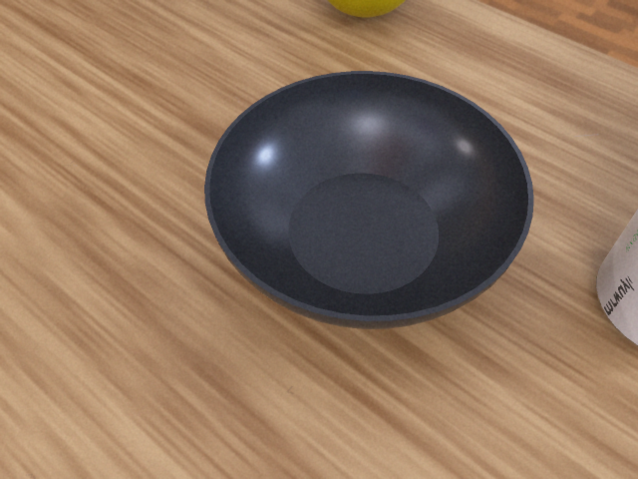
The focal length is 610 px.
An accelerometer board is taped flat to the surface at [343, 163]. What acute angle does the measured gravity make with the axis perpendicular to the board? Approx. 32 degrees.
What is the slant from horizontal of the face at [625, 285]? Approx. 90 degrees.
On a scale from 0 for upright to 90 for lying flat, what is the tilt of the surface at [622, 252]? Approx. 0 degrees.
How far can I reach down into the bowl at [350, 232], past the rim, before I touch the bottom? Approx. 3.4 cm.
